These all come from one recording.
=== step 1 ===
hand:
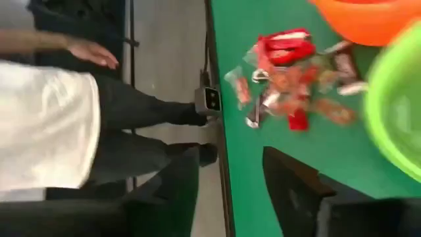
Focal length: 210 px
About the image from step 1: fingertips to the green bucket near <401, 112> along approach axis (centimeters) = 15
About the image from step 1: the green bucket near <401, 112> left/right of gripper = right
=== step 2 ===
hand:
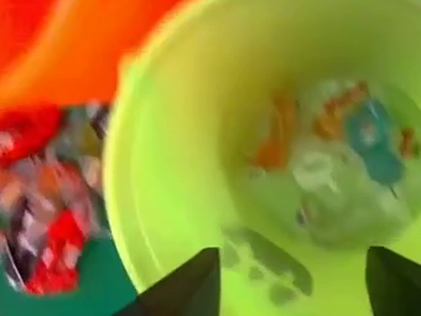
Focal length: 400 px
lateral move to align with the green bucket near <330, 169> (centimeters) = 3 to the right
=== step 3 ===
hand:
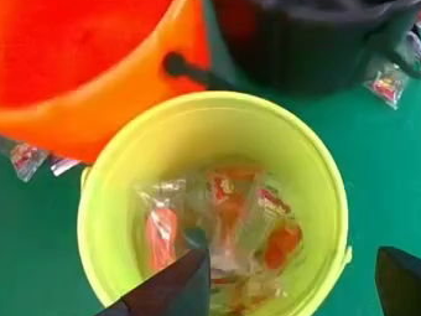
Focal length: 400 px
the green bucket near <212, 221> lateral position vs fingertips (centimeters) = 4 to the left
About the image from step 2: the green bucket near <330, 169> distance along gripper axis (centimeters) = 12
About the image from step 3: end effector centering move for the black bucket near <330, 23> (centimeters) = 3 to the right, 7 up
